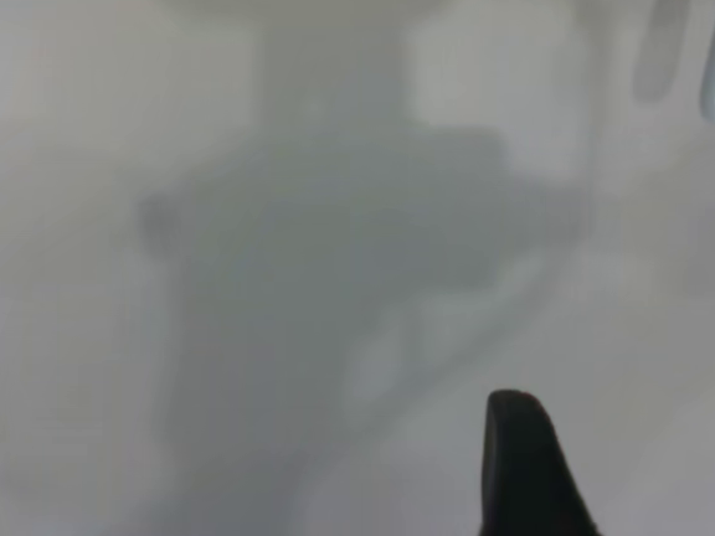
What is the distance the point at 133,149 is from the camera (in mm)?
416

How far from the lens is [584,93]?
0.418 metres

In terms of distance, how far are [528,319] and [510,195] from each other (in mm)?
76

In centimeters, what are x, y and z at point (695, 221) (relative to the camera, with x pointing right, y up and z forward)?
(19.3, 2.7, 43.8)

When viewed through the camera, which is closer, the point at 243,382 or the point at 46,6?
the point at 46,6

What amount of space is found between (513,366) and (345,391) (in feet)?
0.335

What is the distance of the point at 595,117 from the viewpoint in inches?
16.58

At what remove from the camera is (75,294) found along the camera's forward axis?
1.433ft

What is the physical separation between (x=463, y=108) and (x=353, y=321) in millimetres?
137

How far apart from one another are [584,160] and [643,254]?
6.7 centimetres

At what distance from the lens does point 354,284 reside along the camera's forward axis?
441 millimetres

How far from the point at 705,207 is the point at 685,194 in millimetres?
15

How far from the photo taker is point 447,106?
1.367 ft

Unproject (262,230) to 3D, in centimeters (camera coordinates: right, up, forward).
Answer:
(-5.4, 2.2, 43.1)

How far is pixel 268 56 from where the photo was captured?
407 mm

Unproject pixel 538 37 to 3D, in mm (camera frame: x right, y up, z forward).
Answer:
(96, 123, 409)

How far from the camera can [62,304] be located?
0.438 m

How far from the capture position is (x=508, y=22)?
40.7cm
